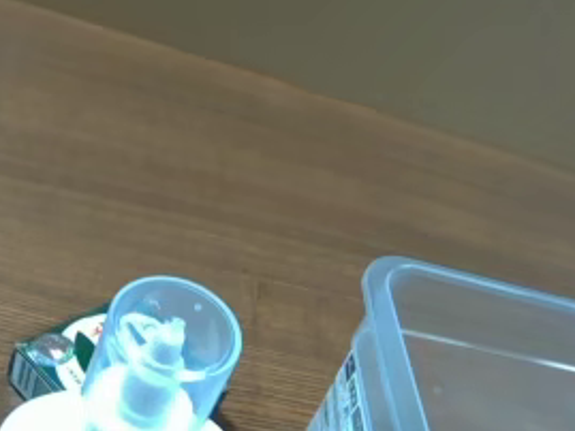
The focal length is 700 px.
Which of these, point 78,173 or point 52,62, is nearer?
point 78,173

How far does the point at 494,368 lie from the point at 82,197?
23.7cm

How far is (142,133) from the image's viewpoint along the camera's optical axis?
1.550ft

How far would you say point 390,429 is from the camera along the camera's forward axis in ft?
0.735

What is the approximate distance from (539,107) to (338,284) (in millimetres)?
341

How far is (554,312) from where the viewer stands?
11.84 inches

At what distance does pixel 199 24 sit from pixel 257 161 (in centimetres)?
16.4

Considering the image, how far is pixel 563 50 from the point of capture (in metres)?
0.622

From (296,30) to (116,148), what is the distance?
0.225m

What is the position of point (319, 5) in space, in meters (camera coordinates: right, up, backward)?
(0.026, 0.178, -0.586)

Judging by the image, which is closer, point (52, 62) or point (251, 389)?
point (251, 389)

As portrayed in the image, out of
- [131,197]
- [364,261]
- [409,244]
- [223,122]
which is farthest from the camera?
[223,122]

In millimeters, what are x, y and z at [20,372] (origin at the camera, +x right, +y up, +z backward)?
(-108, -63, -274)

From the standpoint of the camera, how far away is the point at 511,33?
610 mm

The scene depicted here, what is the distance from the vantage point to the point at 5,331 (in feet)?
0.985

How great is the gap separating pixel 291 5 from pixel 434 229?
0.226 metres

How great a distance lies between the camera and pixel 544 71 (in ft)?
2.078

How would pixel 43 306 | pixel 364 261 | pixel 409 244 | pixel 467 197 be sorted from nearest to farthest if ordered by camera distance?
pixel 43 306 < pixel 364 261 < pixel 409 244 < pixel 467 197

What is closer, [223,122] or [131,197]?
[131,197]

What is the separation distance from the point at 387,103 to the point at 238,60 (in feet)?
0.470

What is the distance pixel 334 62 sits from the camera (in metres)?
0.618

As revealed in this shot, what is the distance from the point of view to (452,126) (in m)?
0.661

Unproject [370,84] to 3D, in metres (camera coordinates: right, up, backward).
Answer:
(0.074, 0.119, -0.632)
